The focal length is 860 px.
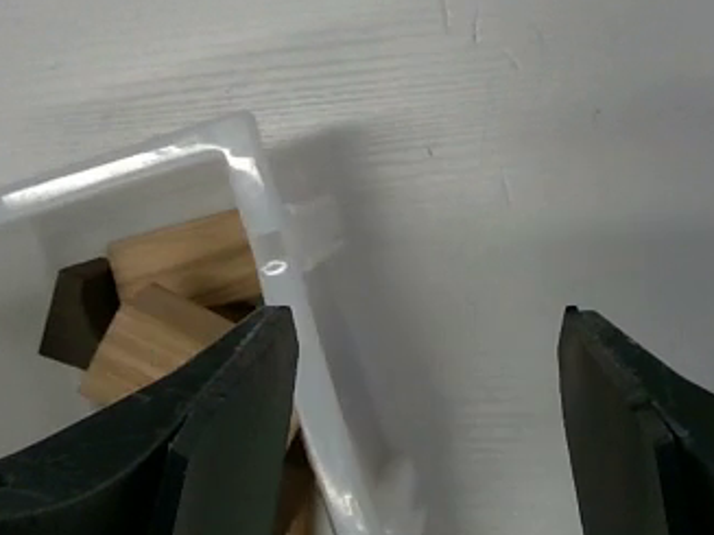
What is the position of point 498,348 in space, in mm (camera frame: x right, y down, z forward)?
(48, 27, 290)

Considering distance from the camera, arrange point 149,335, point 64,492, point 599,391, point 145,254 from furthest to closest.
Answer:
1. point 145,254
2. point 149,335
3. point 599,391
4. point 64,492

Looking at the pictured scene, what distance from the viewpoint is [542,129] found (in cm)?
27.7

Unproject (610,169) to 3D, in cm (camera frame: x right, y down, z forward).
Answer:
(8.3, -3.2, 27.5)

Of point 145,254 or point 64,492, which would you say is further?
point 145,254

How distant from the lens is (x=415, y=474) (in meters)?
0.302

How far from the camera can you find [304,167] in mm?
293

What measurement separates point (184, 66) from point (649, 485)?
24.5 centimetres

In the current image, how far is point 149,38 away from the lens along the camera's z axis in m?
0.296

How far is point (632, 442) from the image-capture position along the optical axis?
0.094m

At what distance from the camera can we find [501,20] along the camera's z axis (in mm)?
274

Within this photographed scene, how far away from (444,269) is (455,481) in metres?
0.074

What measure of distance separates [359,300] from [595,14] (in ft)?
0.404

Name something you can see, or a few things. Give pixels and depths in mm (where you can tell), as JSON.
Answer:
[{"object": "blocks", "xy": [162, 304], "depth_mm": 264}, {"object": "tray", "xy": [317, 370]}]

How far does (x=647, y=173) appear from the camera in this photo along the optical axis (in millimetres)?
273

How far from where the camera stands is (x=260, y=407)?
0.127 m

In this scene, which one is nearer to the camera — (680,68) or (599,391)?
(599,391)

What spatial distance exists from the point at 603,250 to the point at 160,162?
0.501ft
